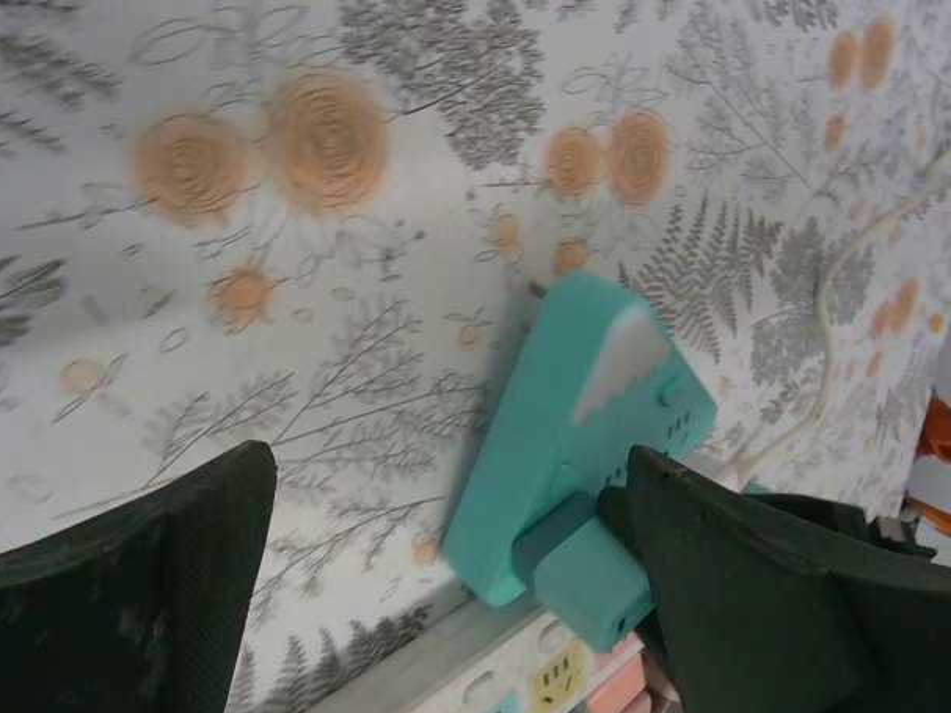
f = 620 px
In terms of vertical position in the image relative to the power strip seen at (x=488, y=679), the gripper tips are further up.
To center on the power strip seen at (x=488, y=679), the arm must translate right.
